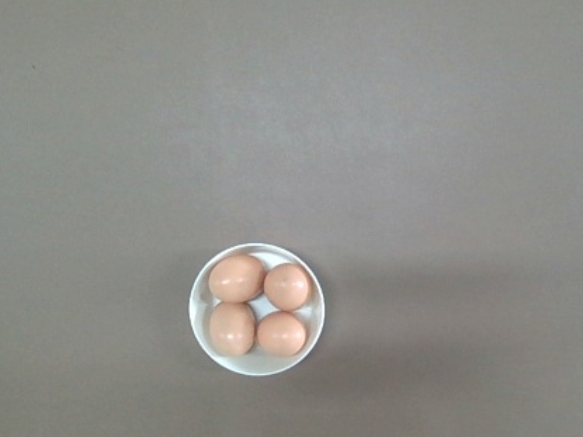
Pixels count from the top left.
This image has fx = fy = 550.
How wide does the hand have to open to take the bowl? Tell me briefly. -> Around 12.0 cm, I'd say.
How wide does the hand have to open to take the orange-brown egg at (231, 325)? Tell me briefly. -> Around 3.9 cm, I'd say.
